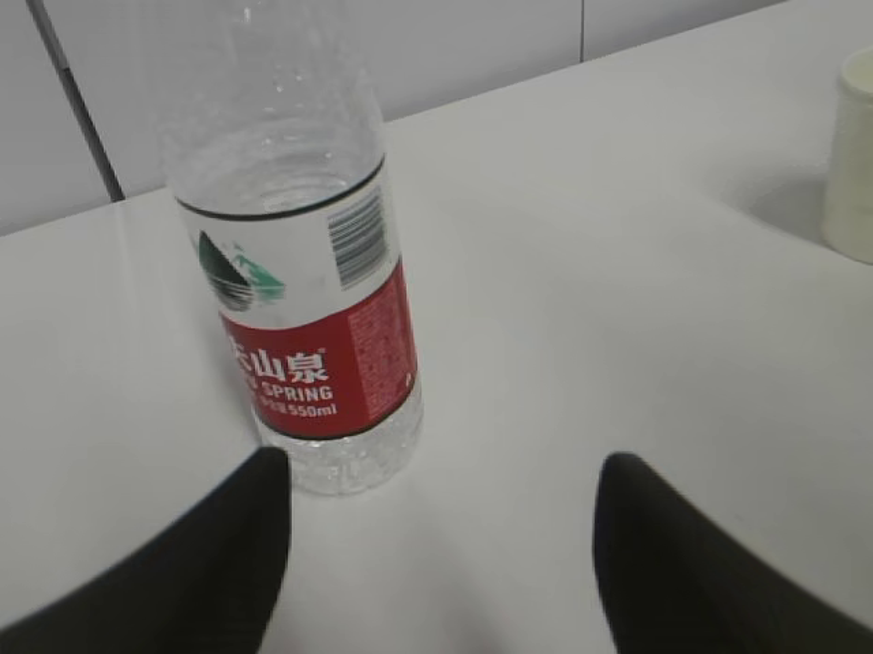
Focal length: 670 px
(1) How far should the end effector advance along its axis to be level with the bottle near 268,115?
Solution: 7.6 centimeters
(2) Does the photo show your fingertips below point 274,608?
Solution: no
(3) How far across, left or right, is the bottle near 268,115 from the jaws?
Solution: left 4.6 centimeters
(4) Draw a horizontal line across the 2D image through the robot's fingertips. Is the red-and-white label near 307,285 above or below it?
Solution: above
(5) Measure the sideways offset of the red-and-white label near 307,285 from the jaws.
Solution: left 3.8 centimeters
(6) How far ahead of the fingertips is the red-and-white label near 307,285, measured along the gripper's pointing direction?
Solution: 7.3 centimeters
